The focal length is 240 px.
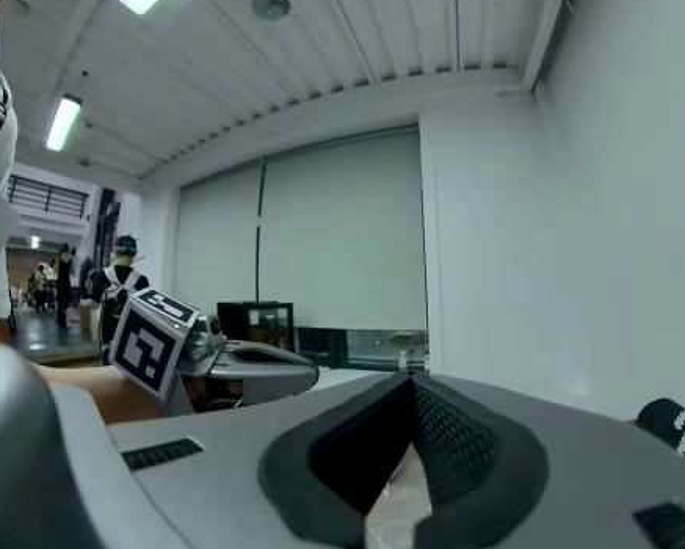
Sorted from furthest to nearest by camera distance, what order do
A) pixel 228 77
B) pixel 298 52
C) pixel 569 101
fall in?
pixel 228 77 > pixel 298 52 > pixel 569 101

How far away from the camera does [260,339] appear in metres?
1.962

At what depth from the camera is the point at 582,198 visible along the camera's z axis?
882 millimetres

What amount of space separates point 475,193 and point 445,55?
1164 millimetres

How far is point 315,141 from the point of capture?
229.7 cm

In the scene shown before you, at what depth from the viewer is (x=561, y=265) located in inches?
43.97

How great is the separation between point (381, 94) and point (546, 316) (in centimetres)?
217.9

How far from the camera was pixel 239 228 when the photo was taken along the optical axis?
2749 mm

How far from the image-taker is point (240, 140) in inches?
98.19

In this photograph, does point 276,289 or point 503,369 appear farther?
point 276,289

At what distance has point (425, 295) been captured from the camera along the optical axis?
1.743m

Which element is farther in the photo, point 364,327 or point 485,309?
point 364,327

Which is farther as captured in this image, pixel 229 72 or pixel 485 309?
pixel 229 72

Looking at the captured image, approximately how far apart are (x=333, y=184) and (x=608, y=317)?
2.309m

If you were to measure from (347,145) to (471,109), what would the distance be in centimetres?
118.4

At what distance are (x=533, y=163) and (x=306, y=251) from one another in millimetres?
2051

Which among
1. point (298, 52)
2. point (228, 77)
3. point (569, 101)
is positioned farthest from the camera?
point (228, 77)

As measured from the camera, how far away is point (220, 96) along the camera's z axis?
6.477 feet

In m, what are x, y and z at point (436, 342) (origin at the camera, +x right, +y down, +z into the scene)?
(0.632, 0.487, 1.529)

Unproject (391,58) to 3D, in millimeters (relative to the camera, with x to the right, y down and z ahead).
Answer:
(278, -1707, 1438)

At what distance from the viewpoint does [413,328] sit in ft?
5.876

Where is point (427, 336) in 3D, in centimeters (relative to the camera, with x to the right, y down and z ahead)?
(64.5, 50.0, 175.6)

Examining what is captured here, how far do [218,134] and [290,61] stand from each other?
1.549m
